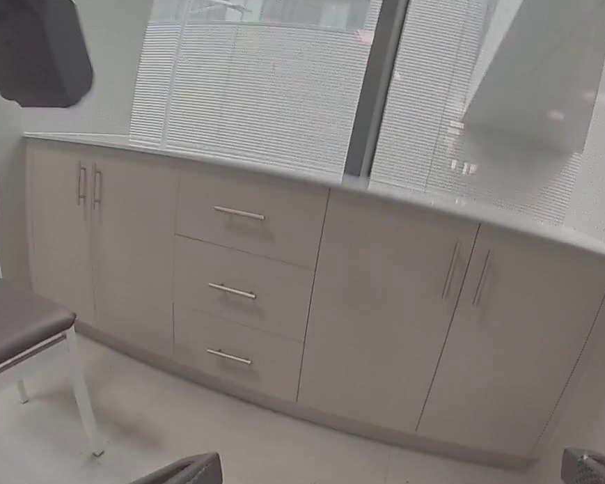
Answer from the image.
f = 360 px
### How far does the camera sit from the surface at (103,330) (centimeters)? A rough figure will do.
That's 128 centimeters.

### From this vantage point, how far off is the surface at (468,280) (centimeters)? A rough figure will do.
The surface at (468,280) sits about 79 centimeters away.

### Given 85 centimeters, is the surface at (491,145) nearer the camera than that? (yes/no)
No

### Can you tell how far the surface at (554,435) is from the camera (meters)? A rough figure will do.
About 0.77 meters.

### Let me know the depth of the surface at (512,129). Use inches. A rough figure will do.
Approximately 44 inches.

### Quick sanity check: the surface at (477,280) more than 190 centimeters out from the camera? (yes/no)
No

